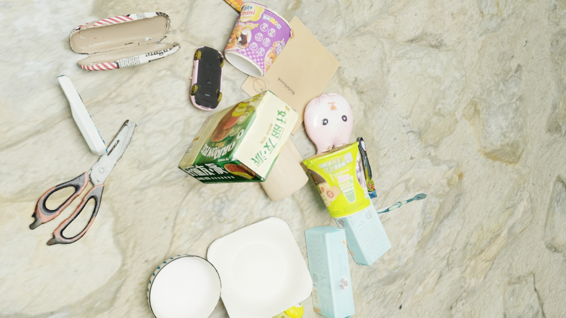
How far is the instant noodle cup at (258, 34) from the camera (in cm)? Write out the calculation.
Edges: (271, 9), (230, 63)
Real span ≈ 12.5 cm
Span in the image = sqrt((271 - 230)^2 + (63 - 9)^2) = 68 px
Focal length ≈ 410 px
Depth = focal length * real span / span in the image = 410 * 12.5 / 68 = 75.4 cm
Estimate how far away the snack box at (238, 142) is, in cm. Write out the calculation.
Edges: (269, 90), (214, 183)
Real span ≈ 16.9 cm
Span in the image = sqrt((269 - 214)^2 + (183 - 90)^2) = 108 px
Depth = focal length * real span / span in the image = 410 * 16.9 / 108 = 64.2 cm
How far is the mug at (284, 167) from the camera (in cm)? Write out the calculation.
Edges: (282, 147), (304, 185)
Real span ≈ 8.3 cm
Span in the image = sqrt((304 - 282)^2 + (185 - 147)^2) = 44 px
Depth = focal length * real span / span in the image = 410 * 8.3 / 44 = 77.3 cm
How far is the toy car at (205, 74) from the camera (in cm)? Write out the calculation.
Edges: (210, 47), (204, 110)
Real span ≈ 11.4 cm
Span in the image = sqrt((210 - 204)^2 + (110 - 47)^2) = 63 px
Depth = focal length * real span / span in the image = 410 * 11.4 / 63 = 74.2 cm
